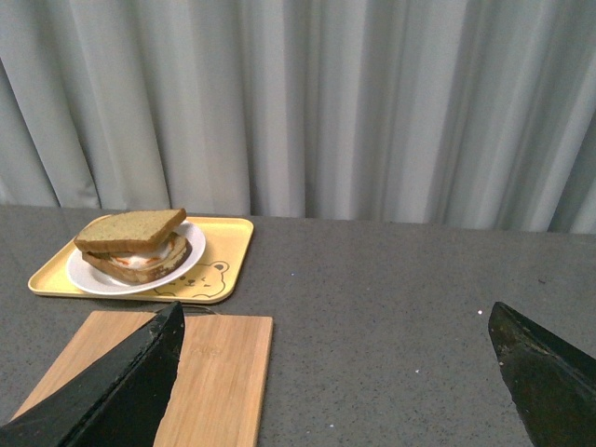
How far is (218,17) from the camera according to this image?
1.851 ft

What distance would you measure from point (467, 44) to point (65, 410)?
26.43 inches

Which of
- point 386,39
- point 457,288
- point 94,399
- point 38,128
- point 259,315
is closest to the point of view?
point 94,399

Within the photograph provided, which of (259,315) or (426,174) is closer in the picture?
(259,315)

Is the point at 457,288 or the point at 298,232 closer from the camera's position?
the point at 457,288

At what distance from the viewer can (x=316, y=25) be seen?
0.597 m

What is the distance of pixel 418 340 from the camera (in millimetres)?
458

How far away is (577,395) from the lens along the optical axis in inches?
2.83

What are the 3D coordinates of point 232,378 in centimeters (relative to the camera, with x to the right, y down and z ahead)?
(-7.1, 16.1, 39.4)

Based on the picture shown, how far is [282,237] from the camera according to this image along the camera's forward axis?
2.220 ft

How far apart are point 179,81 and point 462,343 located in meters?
0.583

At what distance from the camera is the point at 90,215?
75.1 cm

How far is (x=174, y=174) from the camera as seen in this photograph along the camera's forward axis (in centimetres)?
72.5

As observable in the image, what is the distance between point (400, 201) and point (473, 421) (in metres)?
0.430

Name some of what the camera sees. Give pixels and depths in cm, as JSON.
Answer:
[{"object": "plate", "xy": [191, 256], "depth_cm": 55.2}]

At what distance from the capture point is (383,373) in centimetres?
41.7

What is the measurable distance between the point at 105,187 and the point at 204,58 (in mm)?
351

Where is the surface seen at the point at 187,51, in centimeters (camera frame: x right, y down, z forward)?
(-17.5, -27.9, 58.3)
